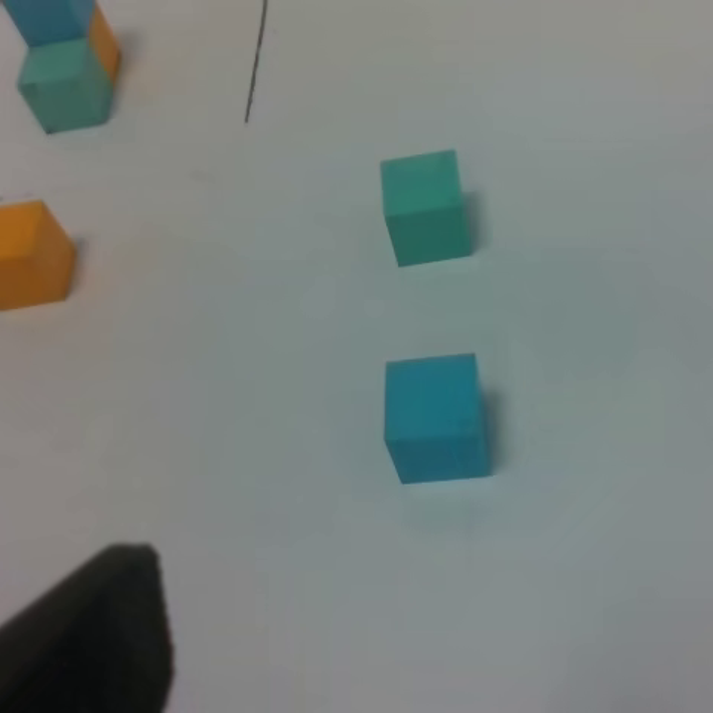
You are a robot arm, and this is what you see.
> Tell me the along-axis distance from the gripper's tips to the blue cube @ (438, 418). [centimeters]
The blue cube @ (438, 418): 23.5 cm.
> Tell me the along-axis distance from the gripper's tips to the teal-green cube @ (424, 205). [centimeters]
The teal-green cube @ (424, 205): 35.2 cm.
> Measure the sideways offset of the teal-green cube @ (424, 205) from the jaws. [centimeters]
From here, 1.3 cm left.
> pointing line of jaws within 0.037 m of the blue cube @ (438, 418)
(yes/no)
No
